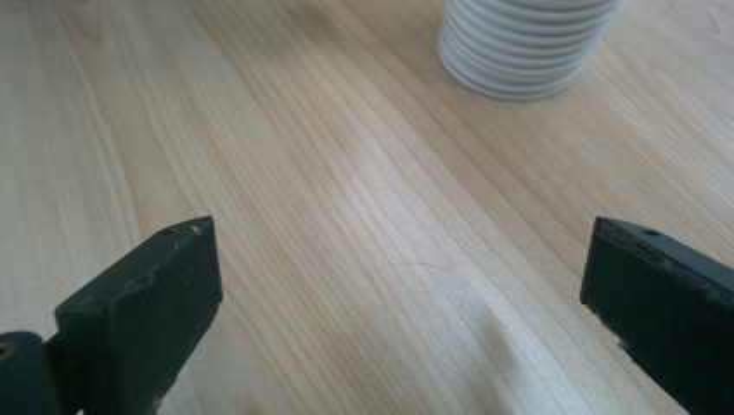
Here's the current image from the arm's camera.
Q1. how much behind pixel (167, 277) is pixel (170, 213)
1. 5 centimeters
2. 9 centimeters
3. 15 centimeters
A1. 2

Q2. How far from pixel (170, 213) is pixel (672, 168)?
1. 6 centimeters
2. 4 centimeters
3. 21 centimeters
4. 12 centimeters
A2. 3

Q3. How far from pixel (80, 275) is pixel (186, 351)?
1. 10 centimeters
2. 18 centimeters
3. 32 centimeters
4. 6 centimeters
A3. 1

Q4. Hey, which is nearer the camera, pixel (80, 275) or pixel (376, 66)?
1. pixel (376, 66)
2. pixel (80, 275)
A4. 2

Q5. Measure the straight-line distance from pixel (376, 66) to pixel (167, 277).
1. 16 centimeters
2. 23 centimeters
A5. 1

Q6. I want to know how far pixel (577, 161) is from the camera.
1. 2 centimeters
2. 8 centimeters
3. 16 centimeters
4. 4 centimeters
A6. 3

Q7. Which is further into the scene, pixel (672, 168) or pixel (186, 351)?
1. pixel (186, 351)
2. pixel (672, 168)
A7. 2

